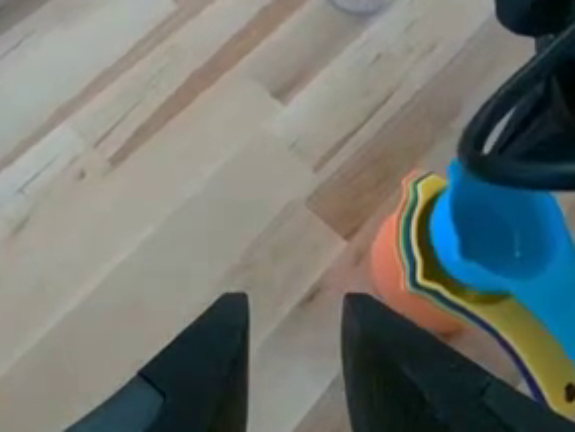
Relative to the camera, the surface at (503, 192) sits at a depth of 0.336 meters.
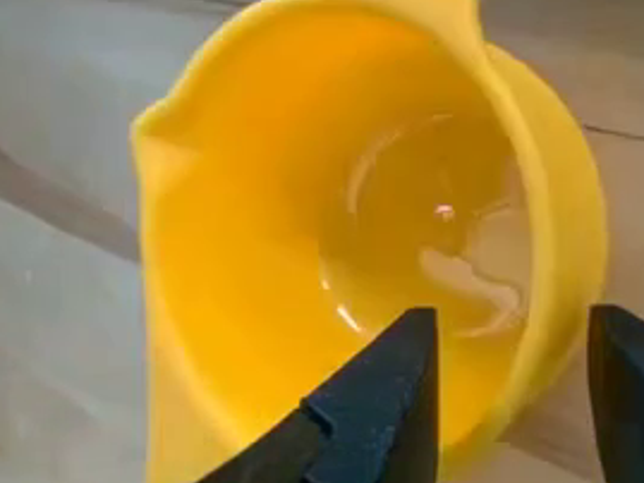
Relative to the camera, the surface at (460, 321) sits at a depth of 0.133 meters.
